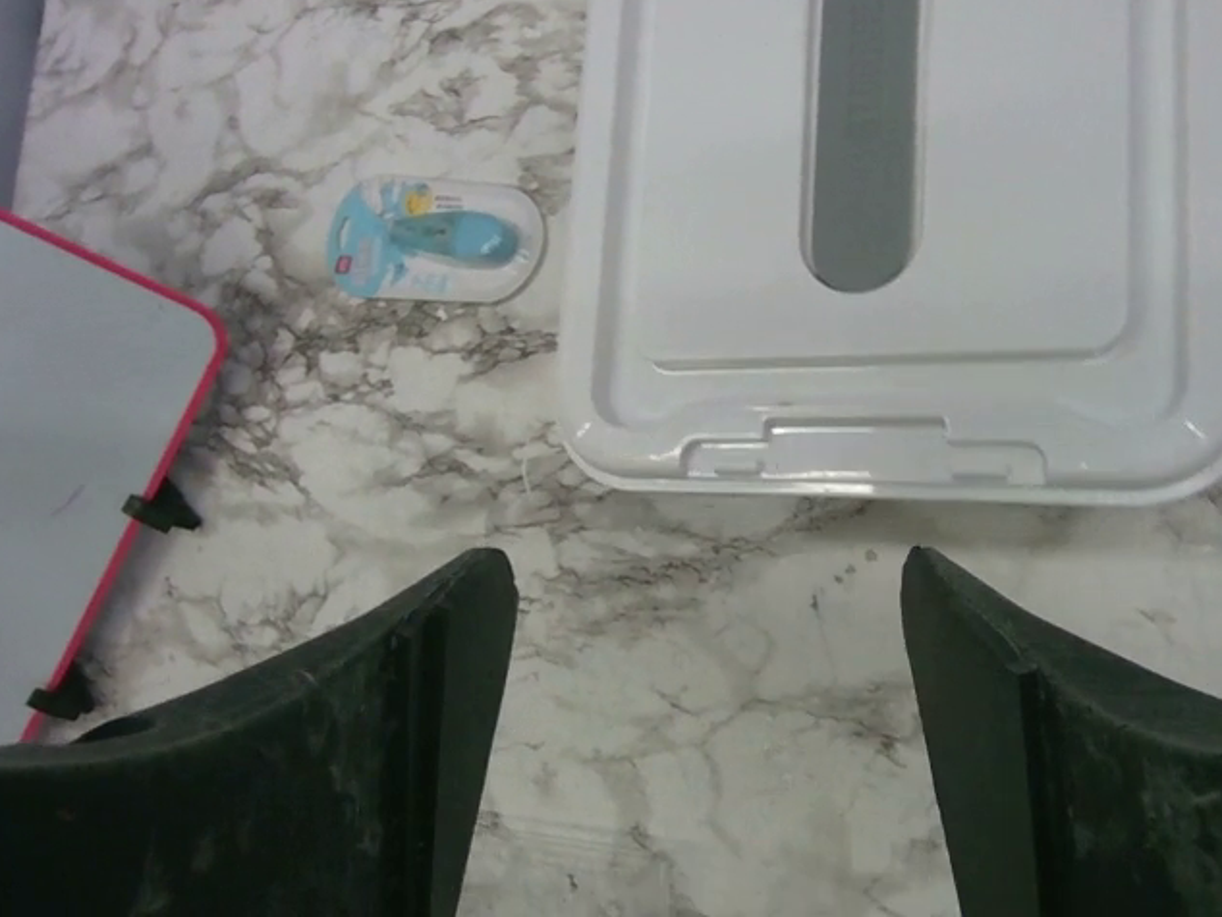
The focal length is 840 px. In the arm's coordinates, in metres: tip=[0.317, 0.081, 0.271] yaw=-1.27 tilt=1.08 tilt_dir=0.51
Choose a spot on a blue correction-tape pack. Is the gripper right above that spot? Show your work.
Blue correction-tape pack: pixel (431, 240)
Spot straight below the gripper: (932, 587)
Gap right in the image ≈ -0.277 m
Gap up in the image ≈ 0.207 m
Image right, in the arm's axes = (cos(yaw), sin(yaw)) = (cos(-1.27), sin(-1.27)) = (0.296, -0.955)
Image up, in the arm's axes = (-sin(yaw), cos(yaw)) = (0.955, 0.296)
Move = gap right · image right + gap up · image up = -0.277 · (0.296, -0.955) + 0.207 · (0.955, 0.296) = (0.116, 0.326) m
Target = tip + move = (0.317, 0.081) + (0.116, 0.326) = (0.433, 0.407) m
Distance to move = √(0.116² + 0.326²) = 0.346 m
Lined up (within 0.02 m)? 0.346 ≥ 0.02, so no
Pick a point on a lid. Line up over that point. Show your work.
Lid: pixel (919, 298)
Spot straight below the gripper: (932, 587)
Gap right in the image ≈ 0.025 m
Gap up in the image ≈ 0.079 m
Image right, in the arm's axes = (cos(yaw), sin(yaw)) = (cos(-1.27), sin(-1.27)) = (0.296, -0.955)
Image up, in the arm's axes = (-sin(yaw), cos(yaw)) = (0.955, 0.296)
Move = gap right · image right + gap up · image up = 0.025 · (0.296, -0.955) + 0.079 · (0.955, 0.296) = (0.083, 0.000) m
Target = tip + move = (0.317, 0.081) + (0.083, 0.000) = (0.400, 0.081) m
Distance to move = √(0.083² + 0.000²) = 0.083 m
Lined up before moving (within 0.02 m)? 0.083 ≥ 0.02, so no
